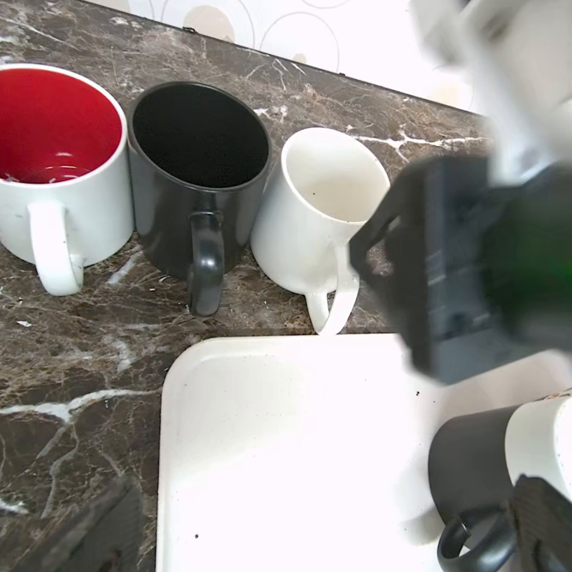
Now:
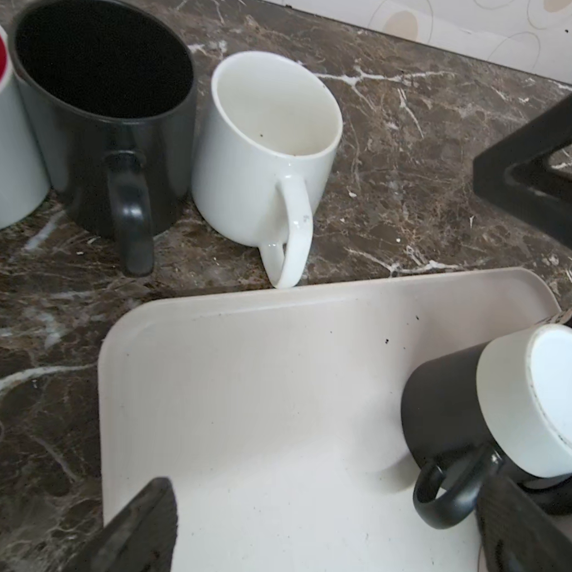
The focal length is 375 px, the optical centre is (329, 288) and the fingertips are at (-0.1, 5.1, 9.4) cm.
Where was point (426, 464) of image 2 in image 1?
[451, 519]
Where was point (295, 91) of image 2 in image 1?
[351, 165]
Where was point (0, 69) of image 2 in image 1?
[117, 140]
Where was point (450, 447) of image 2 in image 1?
[476, 506]
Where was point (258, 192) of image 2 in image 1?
[311, 249]
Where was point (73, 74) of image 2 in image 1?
[167, 142]
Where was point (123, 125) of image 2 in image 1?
[209, 192]
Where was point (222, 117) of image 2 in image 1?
[287, 184]
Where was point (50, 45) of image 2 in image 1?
[156, 121]
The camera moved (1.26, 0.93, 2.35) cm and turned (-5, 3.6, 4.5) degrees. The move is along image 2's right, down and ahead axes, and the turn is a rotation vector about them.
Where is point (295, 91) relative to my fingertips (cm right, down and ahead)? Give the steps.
Match in image 1: (351, 165)
Lens distortion: small, but non-square pixels can throw off triangulation
Estimated depth: about 25.6 cm
Right of the camera: about -2.3 cm
Down from the camera: about -12.6 cm
From the fingertips = (right, down, depth) - fingertips = (-2.3, -12.6, 25.6) - (-0.1, 5.1, 9.4) = (-2.2, -17.7, 16.2) cm
Is that point where the fingertips would close? no
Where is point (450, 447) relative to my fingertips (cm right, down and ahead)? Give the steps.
Match in image 1: (476, 506)
Lens distortion: small
With the camera's turn undone = (476, 506) rotated by (5, -3.6, -4.5) degrees = (458, 450)
Disparity in x = 458 - 450 = 8 px, too small to triangulate
Estimated depth: about 22.7 cm
Right of the camera: about 7.3 cm
Down from the camera: about 9.0 cm
From the fingertips = (right, down, depth) - fingertips = (7.3, 9.0, 22.7) - (-0.1, 5.1, 9.4) = (7.4, 3.9, 13.3) cm
Is that point where the fingertips would close? no
